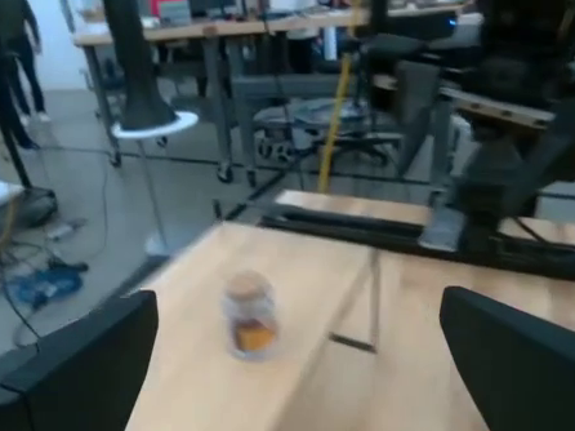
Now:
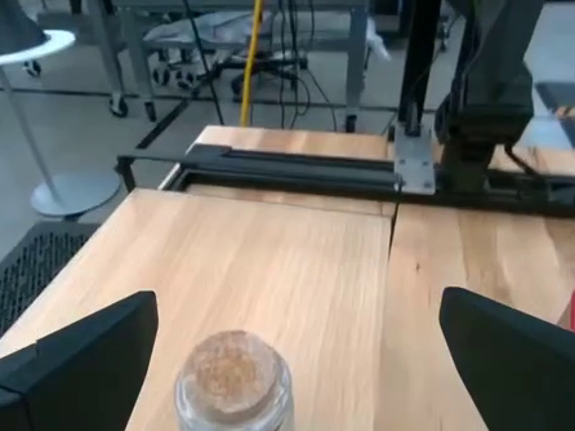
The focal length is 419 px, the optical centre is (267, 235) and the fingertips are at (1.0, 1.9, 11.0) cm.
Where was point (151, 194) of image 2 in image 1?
[231, 227]
